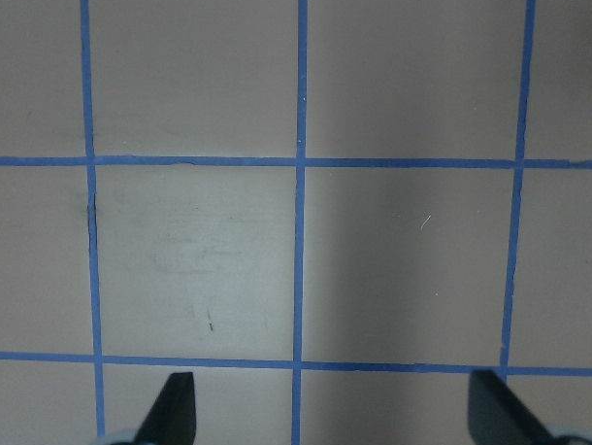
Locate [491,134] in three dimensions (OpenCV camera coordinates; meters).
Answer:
(0.215, -0.097, 0.492)

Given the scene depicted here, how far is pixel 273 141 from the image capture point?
0.503m

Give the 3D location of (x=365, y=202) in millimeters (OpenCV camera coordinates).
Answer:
(78, -23, 507)

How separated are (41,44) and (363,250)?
1.413ft

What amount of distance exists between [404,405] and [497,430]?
1.464 feet

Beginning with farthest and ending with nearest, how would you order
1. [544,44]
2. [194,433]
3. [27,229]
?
[27,229]
[544,44]
[194,433]

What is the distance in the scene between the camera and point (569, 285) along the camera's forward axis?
1.673 ft

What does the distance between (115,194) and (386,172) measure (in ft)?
1.019

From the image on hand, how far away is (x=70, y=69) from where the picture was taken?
1.646ft

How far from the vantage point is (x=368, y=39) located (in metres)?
0.485

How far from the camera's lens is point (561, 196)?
498 mm

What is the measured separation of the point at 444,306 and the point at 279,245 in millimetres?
203

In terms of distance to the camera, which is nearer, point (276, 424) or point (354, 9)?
point (354, 9)

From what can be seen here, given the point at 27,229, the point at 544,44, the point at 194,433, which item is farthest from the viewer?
the point at 27,229

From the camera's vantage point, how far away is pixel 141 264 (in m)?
0.527

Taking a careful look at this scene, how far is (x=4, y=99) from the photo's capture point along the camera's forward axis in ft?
1.669

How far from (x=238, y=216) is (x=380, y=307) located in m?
0.196

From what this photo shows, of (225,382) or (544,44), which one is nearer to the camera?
(544,44)

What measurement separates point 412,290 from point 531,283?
0.439 ft

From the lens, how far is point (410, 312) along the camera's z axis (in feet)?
1.710

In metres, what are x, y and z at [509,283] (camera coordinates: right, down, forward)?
(0.244, 0.069, 0.512)

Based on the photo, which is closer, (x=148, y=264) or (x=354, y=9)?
(x=354, y=9)

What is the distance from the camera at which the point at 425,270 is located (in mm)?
514
